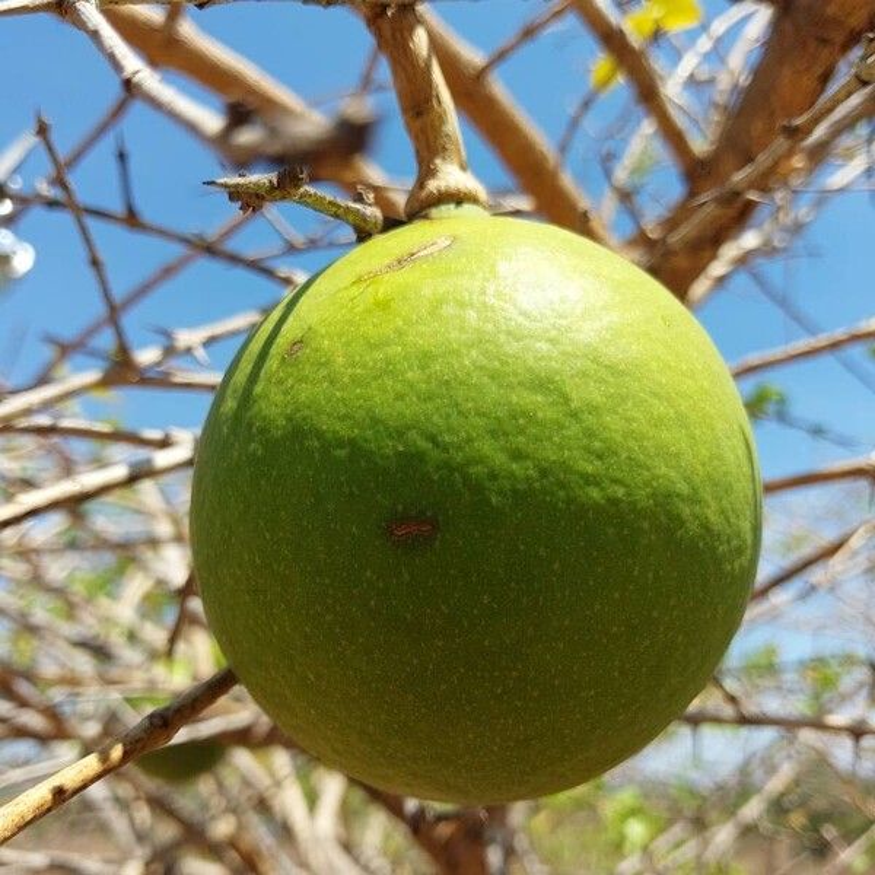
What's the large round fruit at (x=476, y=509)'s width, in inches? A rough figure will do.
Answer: About 4 in, judging by the image.
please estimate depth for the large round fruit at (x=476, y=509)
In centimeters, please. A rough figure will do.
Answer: Close to 26 cm.
